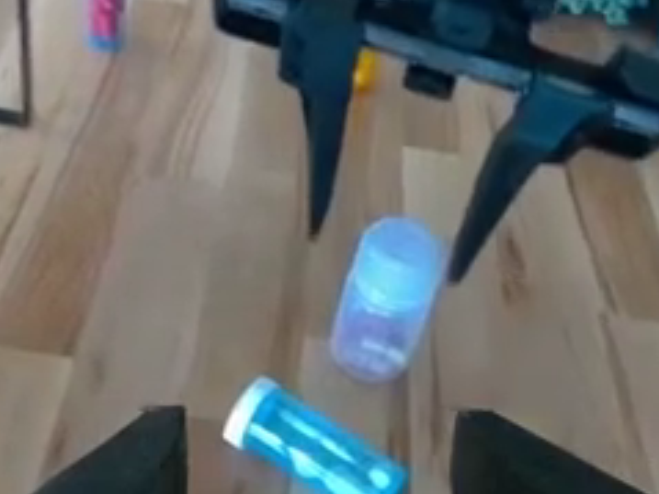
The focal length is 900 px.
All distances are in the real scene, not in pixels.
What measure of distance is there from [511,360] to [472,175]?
0.128 metres

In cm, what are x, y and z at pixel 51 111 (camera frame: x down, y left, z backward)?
(-7.0, 14.4, -45.4)

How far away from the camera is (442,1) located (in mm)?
328

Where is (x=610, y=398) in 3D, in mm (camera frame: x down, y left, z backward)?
(64, -116, -379)

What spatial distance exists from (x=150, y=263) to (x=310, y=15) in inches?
5.37

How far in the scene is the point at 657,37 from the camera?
0.624 metres

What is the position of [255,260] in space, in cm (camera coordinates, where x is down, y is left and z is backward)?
(0.6, 3.4, -40.1)

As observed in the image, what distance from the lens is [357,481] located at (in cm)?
30.9

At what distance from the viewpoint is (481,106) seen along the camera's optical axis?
53.0 cm

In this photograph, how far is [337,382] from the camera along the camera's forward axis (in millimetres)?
358

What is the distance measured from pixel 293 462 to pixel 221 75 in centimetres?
26.2

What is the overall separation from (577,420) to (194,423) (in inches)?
6.10

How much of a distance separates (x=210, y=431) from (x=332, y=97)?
0.130 metres

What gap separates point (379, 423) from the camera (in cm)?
34.6

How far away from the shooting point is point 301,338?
0.372m

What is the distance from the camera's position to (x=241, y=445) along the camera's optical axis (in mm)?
318

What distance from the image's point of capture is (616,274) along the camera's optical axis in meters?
0.440

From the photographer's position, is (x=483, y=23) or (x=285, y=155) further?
(x=285, y=155)

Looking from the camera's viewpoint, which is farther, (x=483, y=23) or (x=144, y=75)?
(x=144, y=75)

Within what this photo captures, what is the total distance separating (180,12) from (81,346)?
0.892 ft
